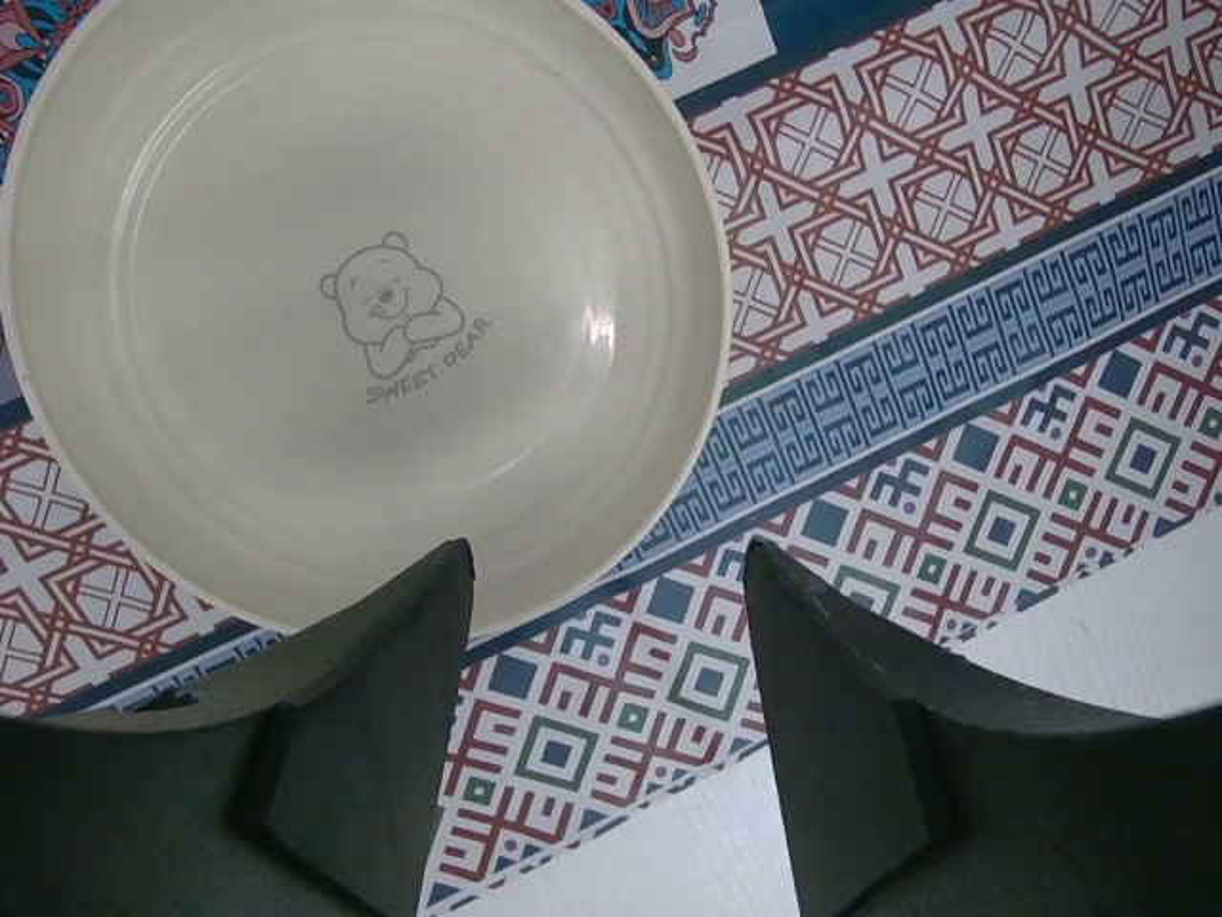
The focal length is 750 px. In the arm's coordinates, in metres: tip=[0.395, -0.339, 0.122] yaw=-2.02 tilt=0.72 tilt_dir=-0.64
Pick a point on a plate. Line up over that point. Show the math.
Plate: at (367, 281)
Going straight down, the gripper lands at: (562, 469)
Offset right in the image ≈ -0.059 m
Offset up in the image ≈ 0.059 m
Image right, in the arm's axes = (cos(yaw), sin(yaw)) = (cos(-2.02), sin(-2.02)) = (-0.434, -0.901)
Image up, in the arm's axes = (-sin(yaw), cos(yaw)) = (0.901, -0.434)
Move = offset right × image right + offset up × image up = -0.059 × (-0.434, -0.901) + 0.059 × (0.901, -0.434) = (0.079, 0.028) m
New position = tip + move = (0.395, -0.339) + (0.079, 0.028) = (0.474, -0.311) m
Distance to move = √(0.079² + 0.028²) = 0.084 m
Lined up to begin with (within 0.02 m)? 0.084 ≥ 0.02, so no
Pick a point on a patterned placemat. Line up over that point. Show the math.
Patterned placemat: at (974, 199)
Going straight down, the gripper lands at: (562, 469)
Offset right in the image ≈ 0.142 m
Offset up in the image ≈ 0.088 m
Image right, in the arm's axes = (cos(yaw), sin(yaw)) = (cos(-2.02), sin(-2.02)) = (-0.434, -0.901)
Image up, in the arm's axes = (-sin(yaw), cos(yaw)) = (0.901, -0.434)
Move = offset right × image right + offset up × image up = 0.142 × (-0.434, -0.901) + 0.088 × (0.901, -0.434) = (0.018, -0.166) m
New position = tip + move = (0.395, -0.339) + (0.018, -0.166) = (0.413, -0.505) m
Distance to move = √(0.018² + (-0.166)²) = 0.167 m
Lined up to begin with (within 0.02 m)? 0.167 ≥ 0.02, so no
